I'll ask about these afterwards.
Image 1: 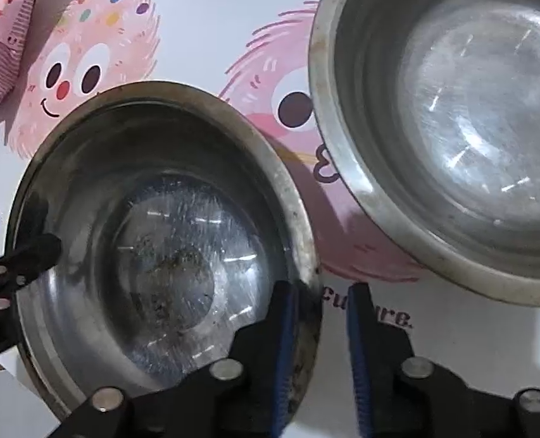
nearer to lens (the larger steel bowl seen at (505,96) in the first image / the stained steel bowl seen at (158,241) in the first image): the larger steel bowl
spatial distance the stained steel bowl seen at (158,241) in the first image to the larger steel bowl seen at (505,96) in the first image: 19.4 cm
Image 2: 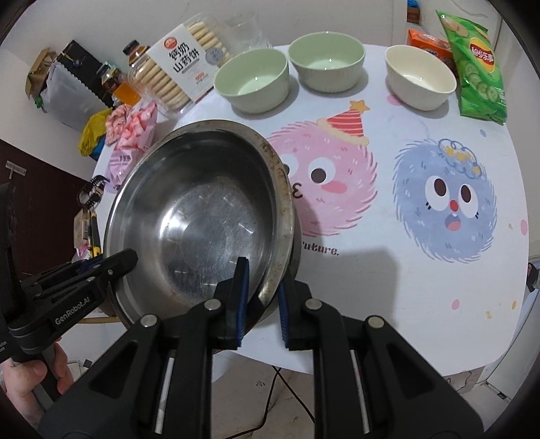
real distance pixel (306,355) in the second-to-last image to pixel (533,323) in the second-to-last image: 11.2 cm
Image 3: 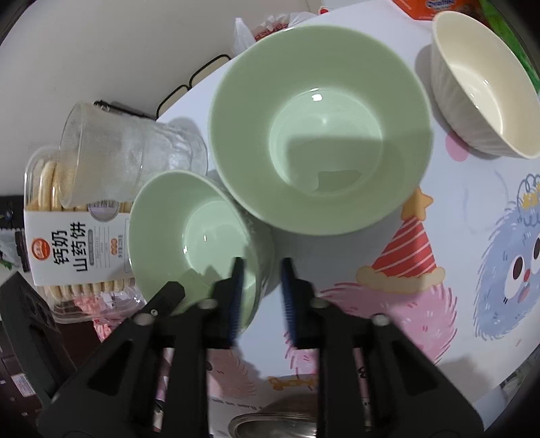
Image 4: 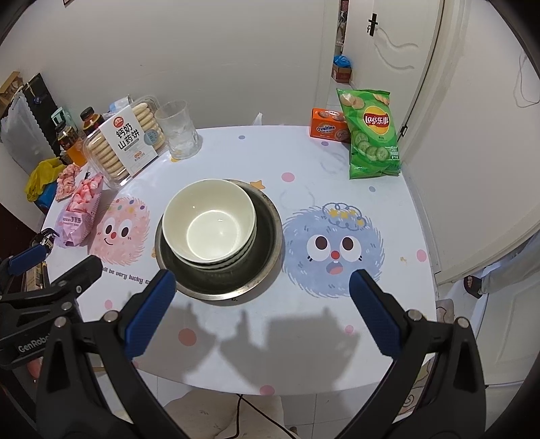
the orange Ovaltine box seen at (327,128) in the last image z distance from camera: 42.2 cm
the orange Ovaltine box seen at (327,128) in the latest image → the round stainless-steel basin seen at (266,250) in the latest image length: 31.0 cm
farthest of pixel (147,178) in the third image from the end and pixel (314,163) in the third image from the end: pixel (314,163) in the third image from the end
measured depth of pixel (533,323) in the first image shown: 14.8 cm
